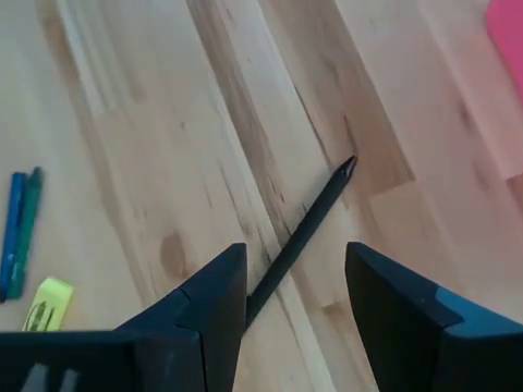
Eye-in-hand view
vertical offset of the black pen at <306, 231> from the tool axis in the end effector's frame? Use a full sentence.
The TCP, moving up or down in gripper coordinates to center on the black pen at <306, 231>, needs to go 4cm down.

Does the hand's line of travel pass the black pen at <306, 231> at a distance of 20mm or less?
no

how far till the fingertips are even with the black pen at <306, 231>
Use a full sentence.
The gripper's remaining advance to be level with the black pen at <306, 231> is 9cm.

